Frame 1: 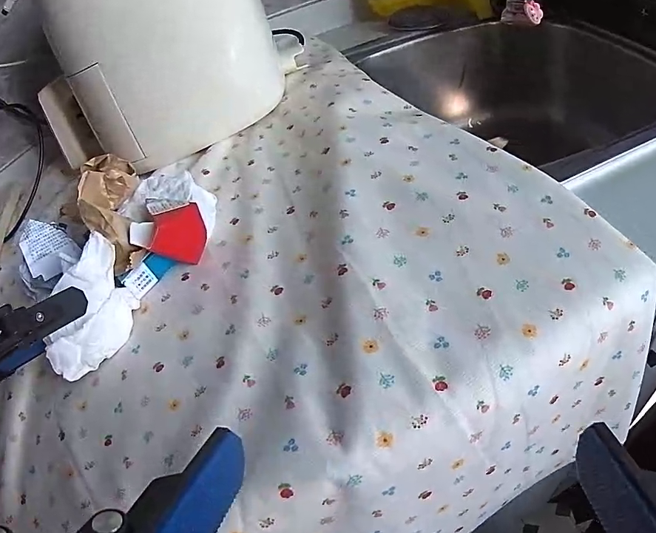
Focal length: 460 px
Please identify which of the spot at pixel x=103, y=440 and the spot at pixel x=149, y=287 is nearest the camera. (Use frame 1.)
The spot at pixel x=103, y=440

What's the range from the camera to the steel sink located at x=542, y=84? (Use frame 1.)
21.1 inches

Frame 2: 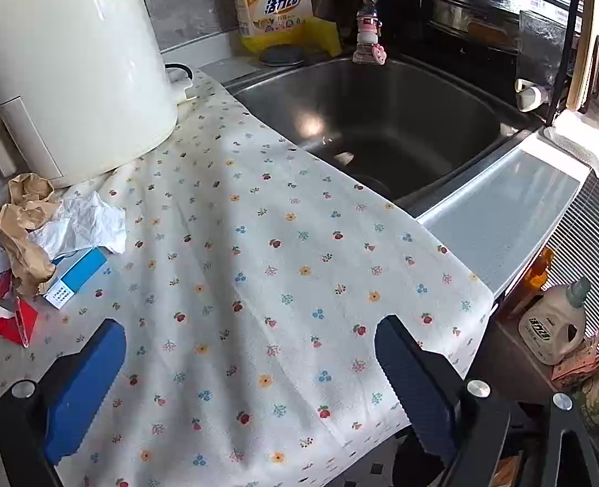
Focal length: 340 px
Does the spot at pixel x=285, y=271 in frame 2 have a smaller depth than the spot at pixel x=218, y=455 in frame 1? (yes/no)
No

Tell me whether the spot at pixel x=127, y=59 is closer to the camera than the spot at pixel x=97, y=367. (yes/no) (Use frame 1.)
No

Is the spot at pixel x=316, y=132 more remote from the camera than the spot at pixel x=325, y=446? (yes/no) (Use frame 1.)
Yes

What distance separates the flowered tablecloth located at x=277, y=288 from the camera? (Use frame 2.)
8.9 inches

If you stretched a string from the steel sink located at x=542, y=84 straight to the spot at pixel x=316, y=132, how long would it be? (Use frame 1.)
14.4 inches

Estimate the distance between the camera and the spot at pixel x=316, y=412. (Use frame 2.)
7.0 inches

